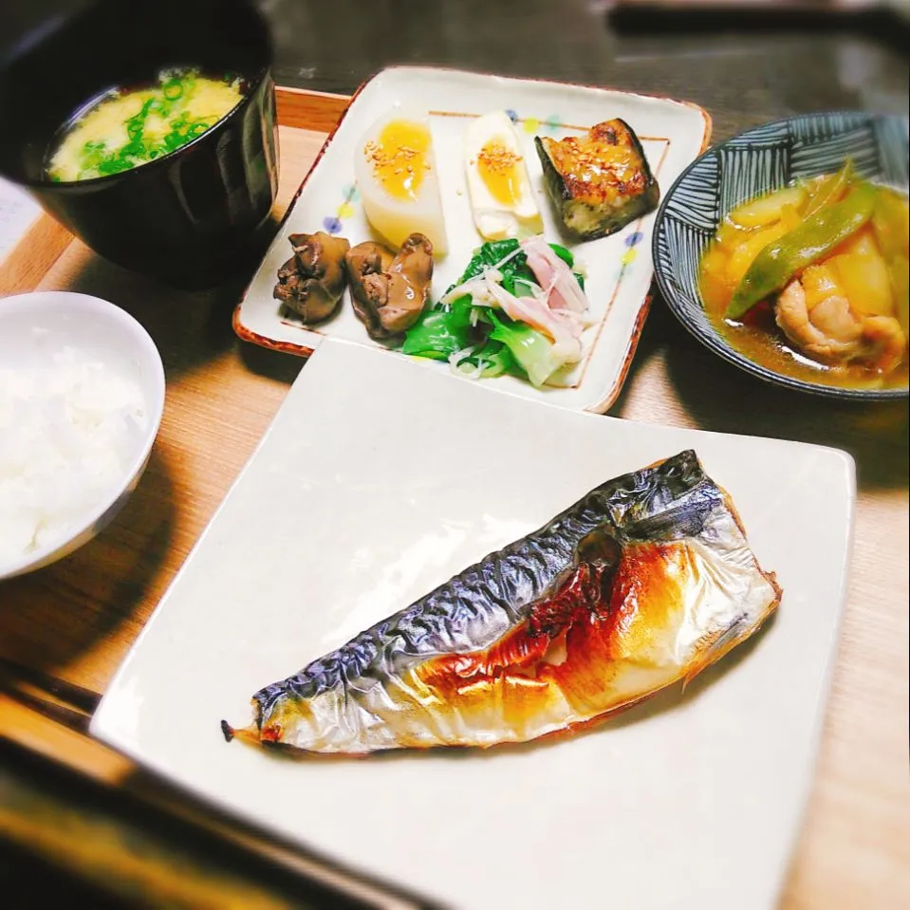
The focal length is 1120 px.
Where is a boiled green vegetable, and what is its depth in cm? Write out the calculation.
Position in the image: (485, 325)
Edges: (437, 360), (568, 251)
Apparent span = √((568 − 437)² + (360 − 251)²) = 170 px
True span ≈ 6.9 cm
Distance from the camera = focal length × true span ÷ apparent span = 1120 × 6.9 ÷ 170 = 45.5 cm
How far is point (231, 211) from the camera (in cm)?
44.8
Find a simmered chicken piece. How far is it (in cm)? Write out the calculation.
Position in the image: (838, 327)
Edges: (777, 302), (902, 355)
Apparent span = √((902 − 777)² + (355 − 302)²) = 136 px
True span ≈ 5.0 cm
Distance from the camera = focal length × true span ÷ apparent span = 1120 × 5.0 ÷ 136 = 41.2 cm
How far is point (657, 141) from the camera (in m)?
0.504
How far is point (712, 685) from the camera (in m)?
0.352
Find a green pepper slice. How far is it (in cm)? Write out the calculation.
Position in the image: (801, 248)
Edges: (725, 314), (875, 189)
Apparent span = √((875 − 725)² + (314 − 189)²) = 195 px
True span ≈ 7.4 cm
Distance from the camera = focal length × true span ÷ apparent span = 1120 × 7.4 ÷ 195 = 42.5 cm
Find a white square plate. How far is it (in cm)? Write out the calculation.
Position in the image: (446, 127)
Edges: (279, 230), (704, 146)
Apparent span = √((704 − 279)² + (230 − 146)²) = 433 px
True span ≈ 19.4 cm
Distance from the camera = focal length × true span ÷ apparent span = 1120 × 19.4 ÷ 433 = 50.2 cm
